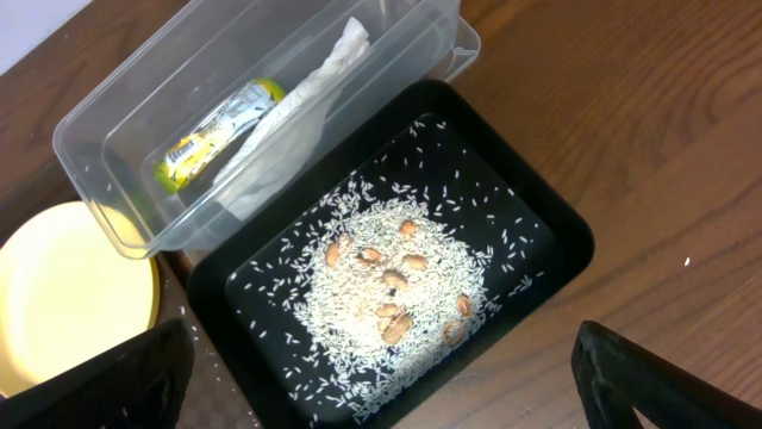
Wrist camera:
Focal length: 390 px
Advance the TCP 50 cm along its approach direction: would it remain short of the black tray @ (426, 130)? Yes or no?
No
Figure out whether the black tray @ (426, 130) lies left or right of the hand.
Right
